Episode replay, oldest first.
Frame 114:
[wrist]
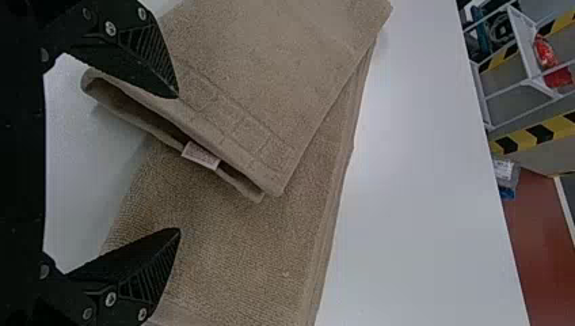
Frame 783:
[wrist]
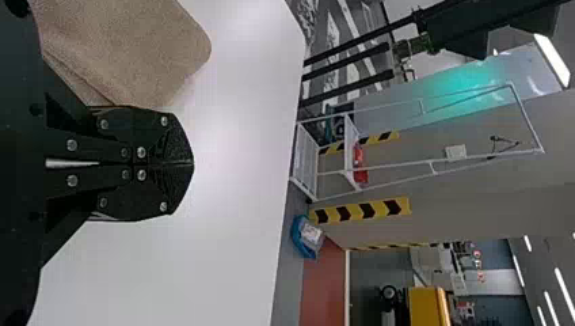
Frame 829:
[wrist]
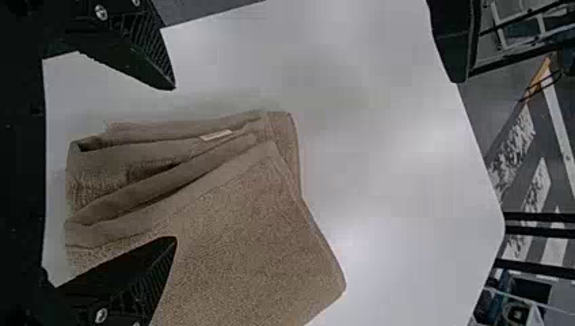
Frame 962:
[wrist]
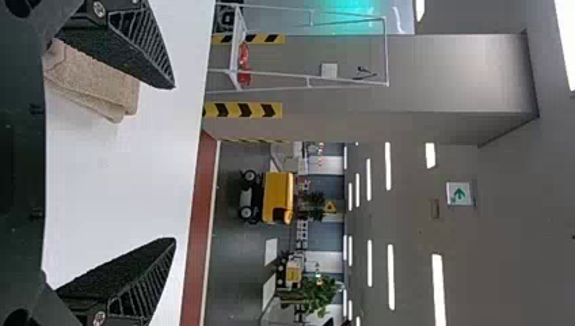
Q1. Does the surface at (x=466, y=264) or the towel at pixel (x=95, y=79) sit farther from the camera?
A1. That would be the surface at (x=466, y=264).

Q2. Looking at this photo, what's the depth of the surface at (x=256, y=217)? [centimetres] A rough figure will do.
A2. Approximately 432 cm.

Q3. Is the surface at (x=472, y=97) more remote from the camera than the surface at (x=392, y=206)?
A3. no

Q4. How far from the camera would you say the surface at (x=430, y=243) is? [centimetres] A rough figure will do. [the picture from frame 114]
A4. The surface at (x=430, y=243) sits about 33 cm away.

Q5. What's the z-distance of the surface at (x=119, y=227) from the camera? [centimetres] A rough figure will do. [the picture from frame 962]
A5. Roughly 42 cm.

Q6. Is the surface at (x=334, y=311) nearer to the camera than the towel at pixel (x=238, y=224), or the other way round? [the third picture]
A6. The towel at pixel (x=238, y=224) is in front.

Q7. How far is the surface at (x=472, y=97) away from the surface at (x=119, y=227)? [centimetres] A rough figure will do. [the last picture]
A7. Close to 251 cm.

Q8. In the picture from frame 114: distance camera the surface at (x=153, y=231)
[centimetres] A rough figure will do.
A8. It's 20 cm away.

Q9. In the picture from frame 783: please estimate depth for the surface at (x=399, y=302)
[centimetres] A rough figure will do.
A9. 373 cm.

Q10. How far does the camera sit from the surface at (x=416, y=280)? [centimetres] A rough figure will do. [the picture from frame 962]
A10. The depth is 476 cm.

